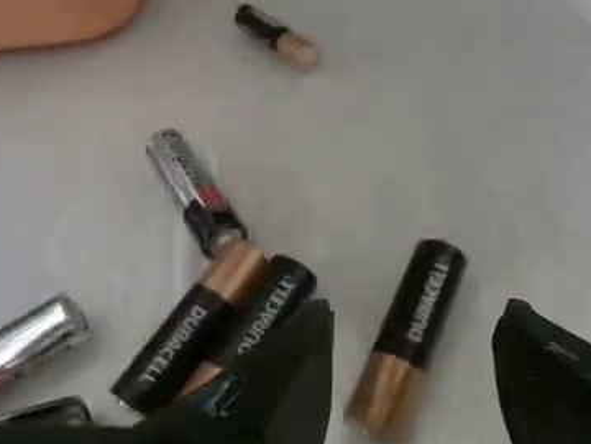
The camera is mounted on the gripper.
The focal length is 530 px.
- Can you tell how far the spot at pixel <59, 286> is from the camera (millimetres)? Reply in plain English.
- The distance from the camera to the spot at pixel <59, 286> is 163 mm.
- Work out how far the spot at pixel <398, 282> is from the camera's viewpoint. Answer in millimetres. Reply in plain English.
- By my estimate, the spot at pixel <398, 282> is 140 mm from the camera.
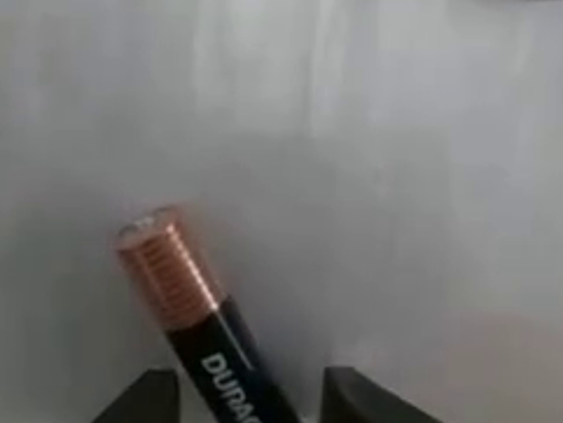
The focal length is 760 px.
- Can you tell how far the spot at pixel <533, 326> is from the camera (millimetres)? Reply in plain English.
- The distance from the camera to the spot at pixel <533, 326> is 120 mm.
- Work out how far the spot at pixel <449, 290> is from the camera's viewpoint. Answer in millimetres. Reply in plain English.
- By my estimate, the spot at pixel <449, 290> is 115 mm from the camera.
